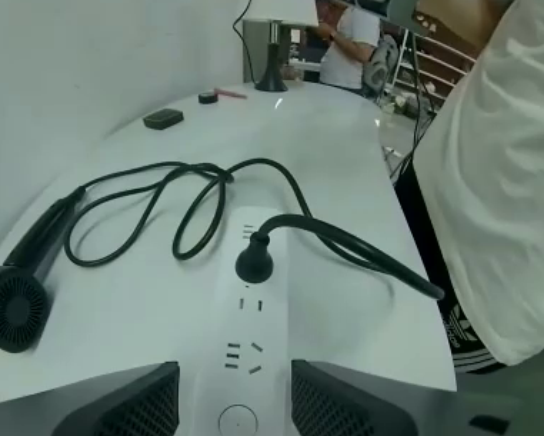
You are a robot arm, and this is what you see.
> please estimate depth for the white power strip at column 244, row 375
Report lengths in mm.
108
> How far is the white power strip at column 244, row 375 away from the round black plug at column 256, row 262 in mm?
74
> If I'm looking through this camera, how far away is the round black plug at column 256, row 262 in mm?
146
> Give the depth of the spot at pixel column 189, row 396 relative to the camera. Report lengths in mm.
110
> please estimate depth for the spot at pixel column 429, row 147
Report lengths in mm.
300
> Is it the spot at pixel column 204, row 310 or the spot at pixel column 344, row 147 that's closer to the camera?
spot at pixel column 204, row 310
